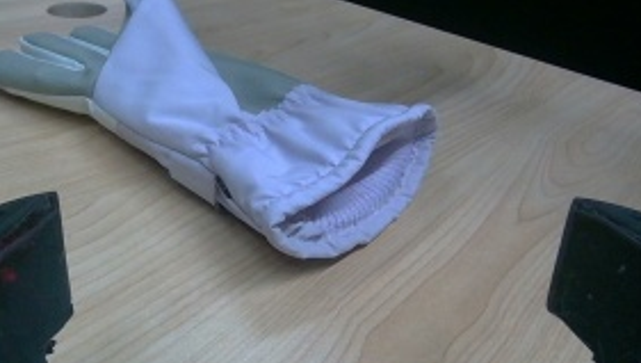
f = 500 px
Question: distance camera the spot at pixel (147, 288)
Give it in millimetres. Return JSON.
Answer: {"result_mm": 167}

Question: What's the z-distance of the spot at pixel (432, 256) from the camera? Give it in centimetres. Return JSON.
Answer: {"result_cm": 20.6}

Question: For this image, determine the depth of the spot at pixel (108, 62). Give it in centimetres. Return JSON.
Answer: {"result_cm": 23.5}

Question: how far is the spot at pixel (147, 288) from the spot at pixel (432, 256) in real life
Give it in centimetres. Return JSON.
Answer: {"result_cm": 11.3}

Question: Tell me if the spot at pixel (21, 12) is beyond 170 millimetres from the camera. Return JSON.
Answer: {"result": true}

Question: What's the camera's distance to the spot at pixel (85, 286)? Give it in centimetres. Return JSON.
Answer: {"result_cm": 16.3}

